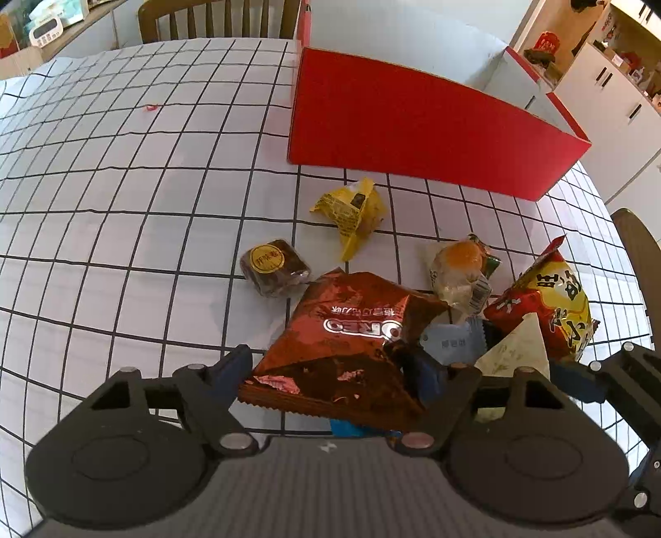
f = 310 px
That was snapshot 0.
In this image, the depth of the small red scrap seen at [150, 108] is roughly 26 cm.
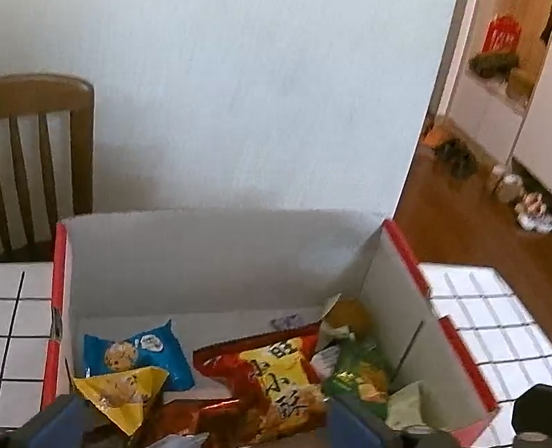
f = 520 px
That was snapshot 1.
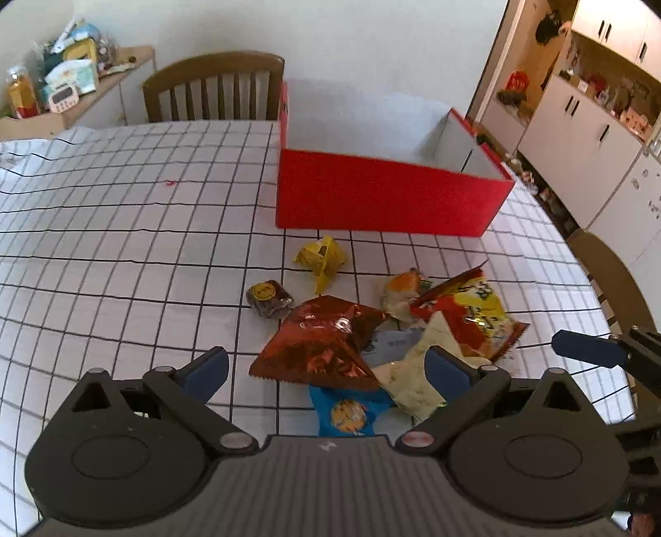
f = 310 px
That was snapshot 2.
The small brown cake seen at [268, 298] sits 26 cm from the camera.
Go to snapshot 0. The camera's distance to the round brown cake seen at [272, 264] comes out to 17 cm.
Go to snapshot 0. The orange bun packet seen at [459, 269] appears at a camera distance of 19 cm.
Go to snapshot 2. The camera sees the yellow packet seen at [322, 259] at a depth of 29 cm.
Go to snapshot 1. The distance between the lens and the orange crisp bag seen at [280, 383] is 34 cm.
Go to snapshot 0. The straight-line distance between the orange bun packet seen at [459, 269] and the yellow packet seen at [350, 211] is 8 cm.
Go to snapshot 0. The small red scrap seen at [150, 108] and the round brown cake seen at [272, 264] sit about 25 cm from each other.
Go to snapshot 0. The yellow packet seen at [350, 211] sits 19 cm from the camera.
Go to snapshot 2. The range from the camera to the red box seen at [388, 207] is 34 cm.
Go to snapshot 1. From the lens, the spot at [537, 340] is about 52 cm away.
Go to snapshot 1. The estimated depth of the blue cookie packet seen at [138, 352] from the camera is 37 cm.
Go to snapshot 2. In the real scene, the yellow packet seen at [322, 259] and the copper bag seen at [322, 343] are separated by 10 cm, point to point.
